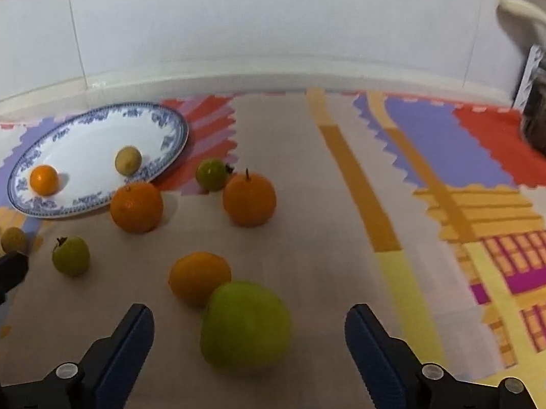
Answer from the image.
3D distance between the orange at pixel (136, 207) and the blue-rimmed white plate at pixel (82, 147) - 179 millimeters
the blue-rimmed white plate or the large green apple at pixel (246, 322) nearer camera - the large green apple
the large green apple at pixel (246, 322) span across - 42 millimeters
